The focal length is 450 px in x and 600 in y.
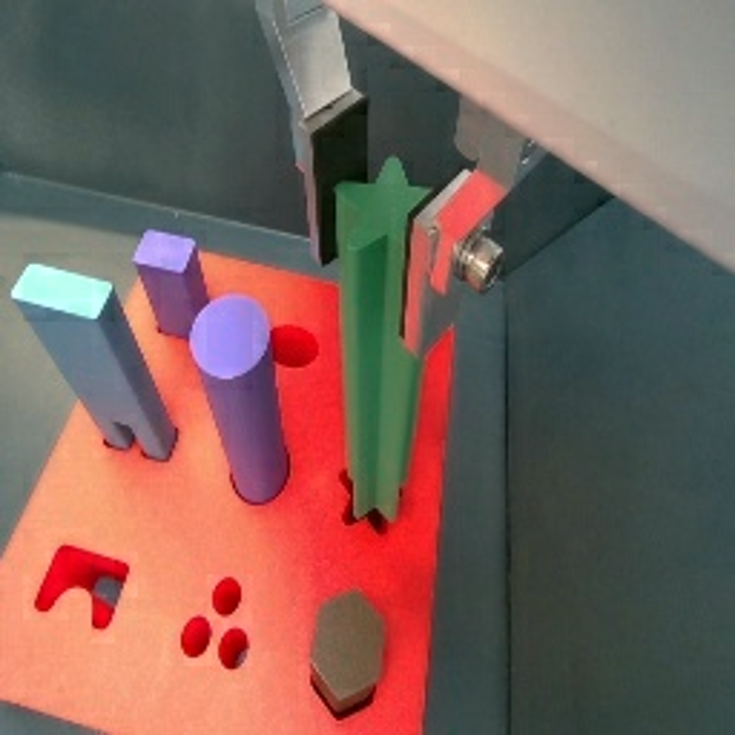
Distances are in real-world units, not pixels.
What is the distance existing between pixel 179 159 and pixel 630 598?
414mm

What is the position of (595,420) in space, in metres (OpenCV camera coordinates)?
(0.154, 0.026, 0.291)

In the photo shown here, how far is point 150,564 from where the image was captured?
0.241 m

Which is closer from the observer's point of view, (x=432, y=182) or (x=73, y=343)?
(x=73, y=343)

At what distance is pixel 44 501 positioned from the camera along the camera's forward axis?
0.826 feet

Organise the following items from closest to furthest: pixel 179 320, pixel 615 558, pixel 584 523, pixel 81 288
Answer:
pixel 81 288
pixel 615 558
pixel 584 523
pixel 179 320

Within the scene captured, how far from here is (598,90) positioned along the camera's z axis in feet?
0.204

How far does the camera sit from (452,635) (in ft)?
0.923

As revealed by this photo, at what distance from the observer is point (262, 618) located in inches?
9.19

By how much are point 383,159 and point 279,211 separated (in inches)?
4.09

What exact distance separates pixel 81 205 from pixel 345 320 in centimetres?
38.2

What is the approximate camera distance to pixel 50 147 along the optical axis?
41.1 cm

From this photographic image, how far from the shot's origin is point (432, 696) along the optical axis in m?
0.267

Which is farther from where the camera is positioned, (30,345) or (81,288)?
(30,345)

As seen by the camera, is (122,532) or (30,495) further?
(30,495)

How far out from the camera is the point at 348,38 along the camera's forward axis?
1.058 feet

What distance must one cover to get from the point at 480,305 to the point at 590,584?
0.648 ft

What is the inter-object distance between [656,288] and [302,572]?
0.867 feet

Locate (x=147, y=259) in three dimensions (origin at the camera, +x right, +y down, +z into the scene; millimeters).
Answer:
(-126, -48, 266)

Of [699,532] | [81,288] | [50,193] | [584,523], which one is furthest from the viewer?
[50,193]

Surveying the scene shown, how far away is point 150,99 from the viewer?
14.52 inches

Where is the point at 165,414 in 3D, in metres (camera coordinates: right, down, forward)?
(-0.111, 0.020, 0.255)

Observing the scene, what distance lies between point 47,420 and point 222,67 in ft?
0.785
